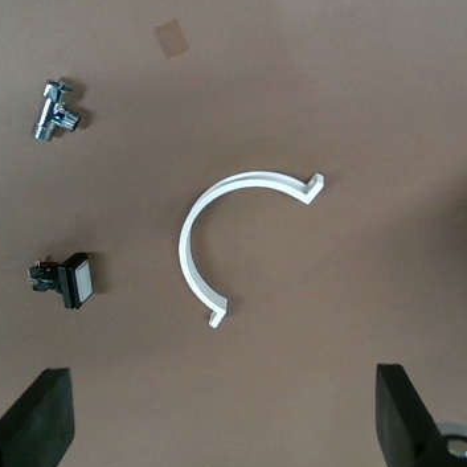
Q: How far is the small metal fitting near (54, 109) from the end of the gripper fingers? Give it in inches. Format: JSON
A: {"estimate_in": 15.2}
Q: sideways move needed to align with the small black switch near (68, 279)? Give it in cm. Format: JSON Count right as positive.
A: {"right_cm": -18.3}
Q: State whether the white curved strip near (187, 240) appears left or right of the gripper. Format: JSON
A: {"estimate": "left"}
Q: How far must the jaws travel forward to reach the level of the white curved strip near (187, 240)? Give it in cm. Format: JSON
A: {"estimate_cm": 35.5}
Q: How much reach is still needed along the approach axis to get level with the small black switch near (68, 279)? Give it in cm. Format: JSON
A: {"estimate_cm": 34.5}
